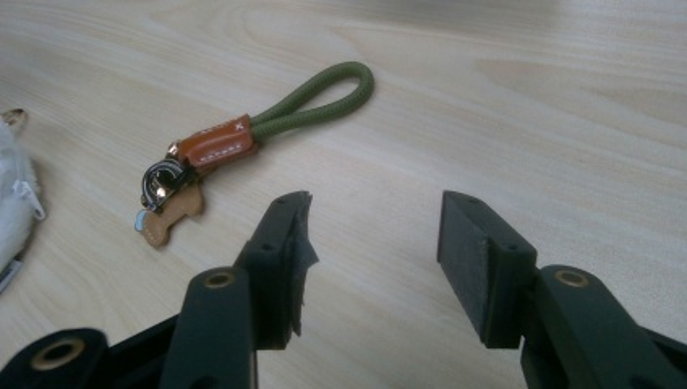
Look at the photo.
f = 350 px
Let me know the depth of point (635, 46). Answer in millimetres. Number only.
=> 146
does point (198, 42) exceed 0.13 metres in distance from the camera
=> yes
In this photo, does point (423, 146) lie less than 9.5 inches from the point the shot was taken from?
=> yes
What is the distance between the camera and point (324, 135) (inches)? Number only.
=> 6.9
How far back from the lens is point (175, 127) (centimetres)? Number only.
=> 20.7
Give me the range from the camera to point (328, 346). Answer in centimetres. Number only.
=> 13.9
